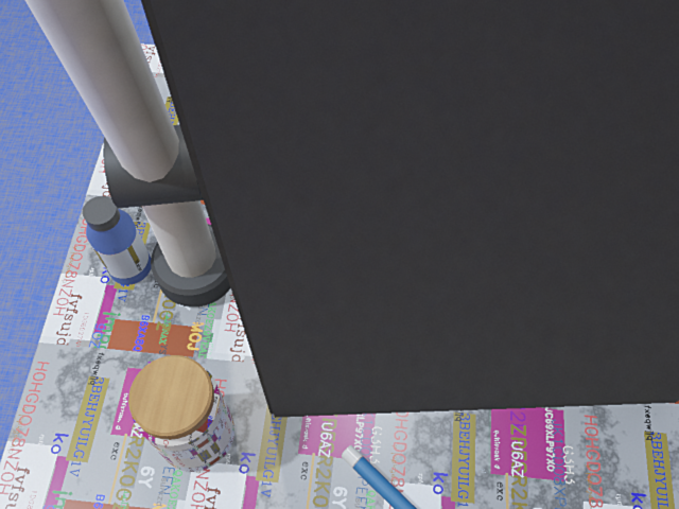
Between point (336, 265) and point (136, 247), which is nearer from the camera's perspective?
point (336, 265)

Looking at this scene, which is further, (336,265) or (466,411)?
(466,411)

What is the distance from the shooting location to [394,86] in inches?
11.13

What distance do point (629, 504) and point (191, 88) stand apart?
542mm

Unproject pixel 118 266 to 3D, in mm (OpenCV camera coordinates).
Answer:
(-212, 12, 699)

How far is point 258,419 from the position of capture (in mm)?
668

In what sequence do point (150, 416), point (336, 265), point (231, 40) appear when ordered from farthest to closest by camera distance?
point (150, 416)
point (336, 265)
point (231, 40)

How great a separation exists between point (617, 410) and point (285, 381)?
31.3 centimetres

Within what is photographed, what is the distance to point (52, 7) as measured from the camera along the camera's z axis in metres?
0.37

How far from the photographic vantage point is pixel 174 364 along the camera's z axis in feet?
1.87

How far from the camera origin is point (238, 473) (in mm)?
644

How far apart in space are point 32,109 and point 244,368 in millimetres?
1475

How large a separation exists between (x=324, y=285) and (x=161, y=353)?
32.0 cm

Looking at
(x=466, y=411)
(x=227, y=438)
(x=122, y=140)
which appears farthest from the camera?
(x=466, y=411)

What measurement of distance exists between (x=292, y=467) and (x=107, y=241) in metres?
0.26

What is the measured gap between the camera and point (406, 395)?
62.3cm

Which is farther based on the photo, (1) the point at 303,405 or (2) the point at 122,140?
(1) the point at 303,405

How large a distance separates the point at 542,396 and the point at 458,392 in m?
0.08

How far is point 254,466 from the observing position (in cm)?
64.7

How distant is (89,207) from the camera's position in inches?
25.70

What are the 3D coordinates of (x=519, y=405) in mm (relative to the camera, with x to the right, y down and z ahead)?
(163, 137, 662)

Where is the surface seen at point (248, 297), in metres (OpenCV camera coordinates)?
(-0.055, 0.026, 0.444)

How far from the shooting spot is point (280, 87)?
28.1cm
